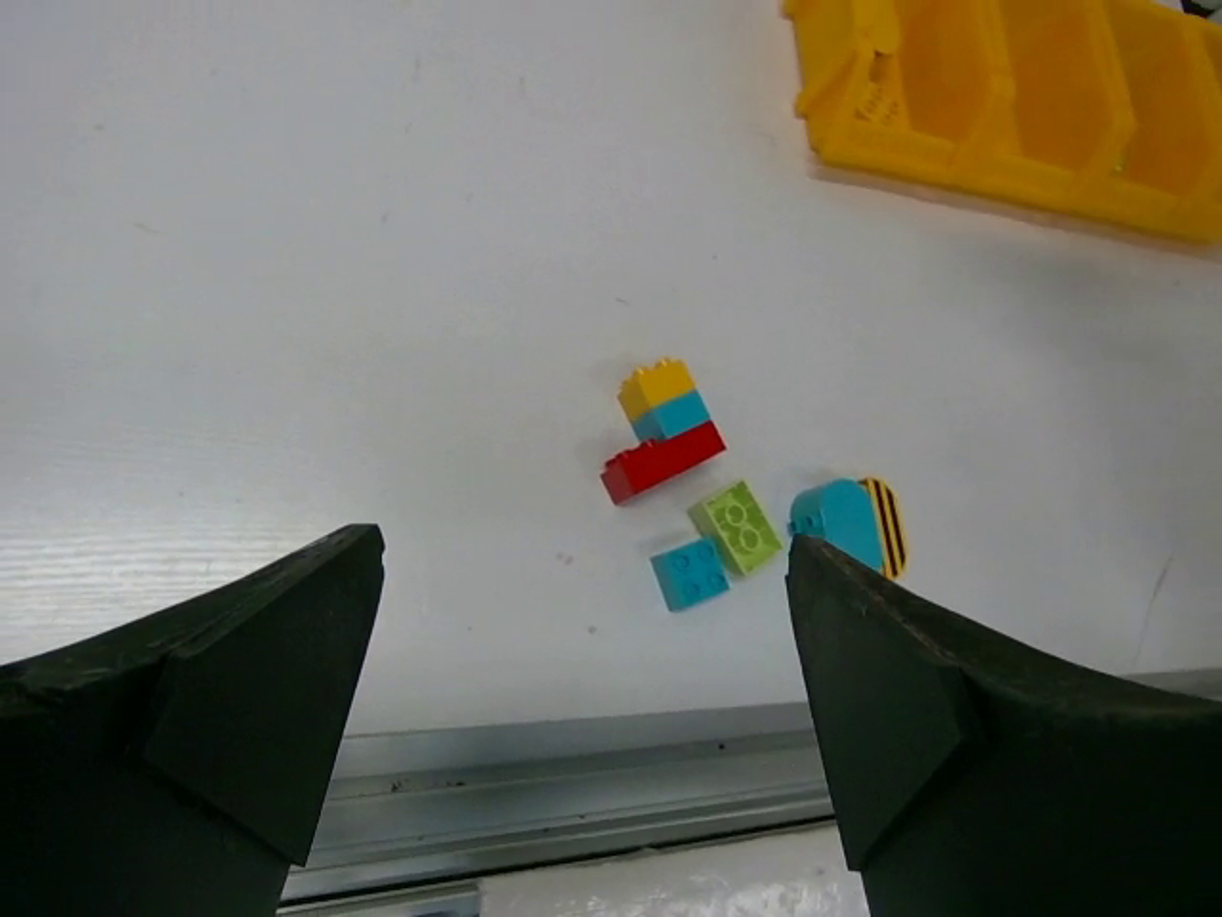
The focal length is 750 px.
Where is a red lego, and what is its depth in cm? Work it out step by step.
Location: (638, 469)
Edges: (605, 486), (715, 430)
Span in pixels = √((715 - 605)² + (486 - 430)²) = 123 px
Physical span ≈ 6.9 cm
Distance from the camera = focal length · physical span / span in pixels = 750 · 6.9 / 123 = 42.1 cm
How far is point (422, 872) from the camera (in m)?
0.35
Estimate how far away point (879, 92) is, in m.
0.56
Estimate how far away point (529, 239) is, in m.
0.44
